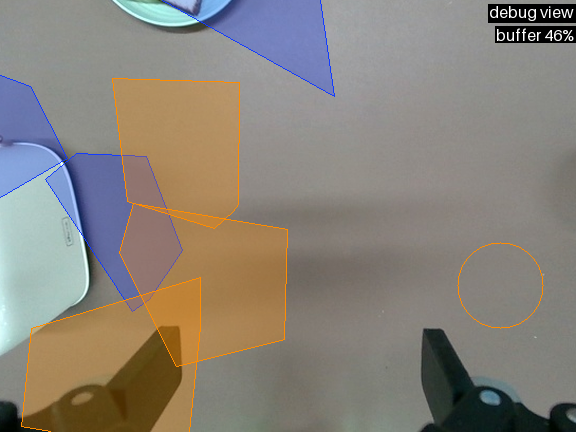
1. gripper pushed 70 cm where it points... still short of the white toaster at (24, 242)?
no
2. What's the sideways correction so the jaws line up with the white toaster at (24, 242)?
left: 32.7 cm
